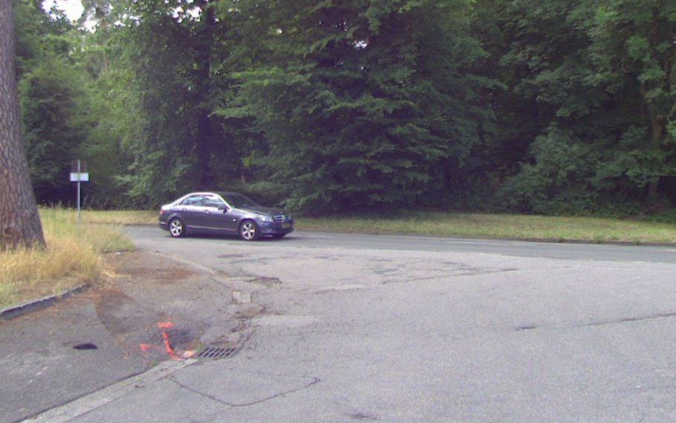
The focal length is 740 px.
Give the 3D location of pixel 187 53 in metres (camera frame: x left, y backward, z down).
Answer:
(6.63, -31.63, -6.66)

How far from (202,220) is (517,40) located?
61.1ft

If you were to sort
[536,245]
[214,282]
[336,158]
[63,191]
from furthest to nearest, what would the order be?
[63,191] → [336,158] → [536,245] → [214,282]

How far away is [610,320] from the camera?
9247 mm

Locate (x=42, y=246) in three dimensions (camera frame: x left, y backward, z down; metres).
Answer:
(5.44, -13.01, 0.64)

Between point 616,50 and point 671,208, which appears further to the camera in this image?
point 671,208

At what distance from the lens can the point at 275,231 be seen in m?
21.7

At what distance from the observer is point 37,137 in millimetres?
37829

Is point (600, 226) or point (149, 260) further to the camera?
point (600, 226)

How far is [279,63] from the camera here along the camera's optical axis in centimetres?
2845

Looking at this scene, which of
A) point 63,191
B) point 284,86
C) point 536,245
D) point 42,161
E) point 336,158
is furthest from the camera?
point 63,191

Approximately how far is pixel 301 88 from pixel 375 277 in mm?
15266

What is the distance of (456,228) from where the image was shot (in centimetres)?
2541

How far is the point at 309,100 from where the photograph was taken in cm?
3034

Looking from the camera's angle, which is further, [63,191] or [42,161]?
[63,191]

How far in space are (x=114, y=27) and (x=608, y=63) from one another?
1963cm

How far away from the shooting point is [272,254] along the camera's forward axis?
17872 mm

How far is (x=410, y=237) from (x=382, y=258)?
6.15 m

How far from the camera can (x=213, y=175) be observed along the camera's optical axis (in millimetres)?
39603

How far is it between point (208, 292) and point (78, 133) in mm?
34948

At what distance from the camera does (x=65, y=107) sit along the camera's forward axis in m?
39.2

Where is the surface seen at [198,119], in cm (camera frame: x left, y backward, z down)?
(668, -3459, -423)

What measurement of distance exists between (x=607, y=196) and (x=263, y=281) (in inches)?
861
